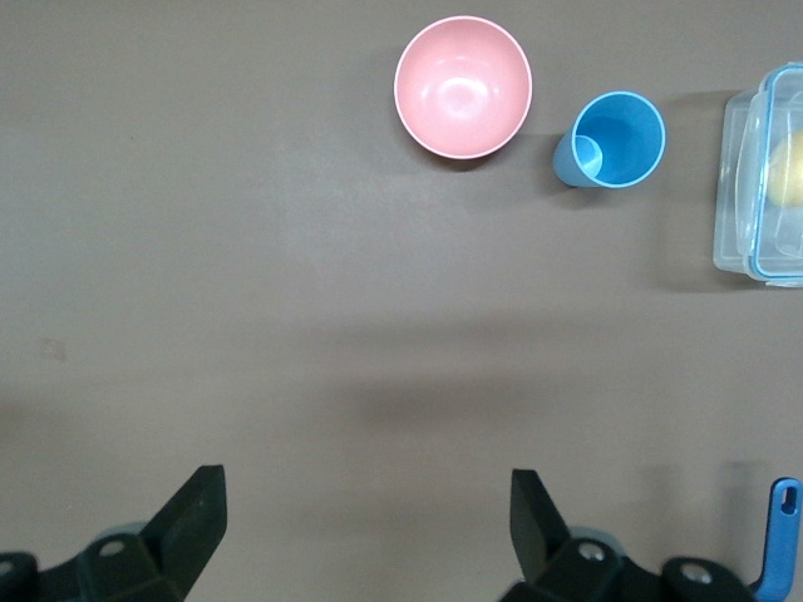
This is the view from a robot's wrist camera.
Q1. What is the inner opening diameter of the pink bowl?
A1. 12 centimeters

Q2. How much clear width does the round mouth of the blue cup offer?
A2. 8 centimeters

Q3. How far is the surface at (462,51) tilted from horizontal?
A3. 47°

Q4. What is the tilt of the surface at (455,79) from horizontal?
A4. 16°

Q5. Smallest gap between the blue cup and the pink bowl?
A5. 4 centimeters

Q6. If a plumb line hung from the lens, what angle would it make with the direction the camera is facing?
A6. 6°

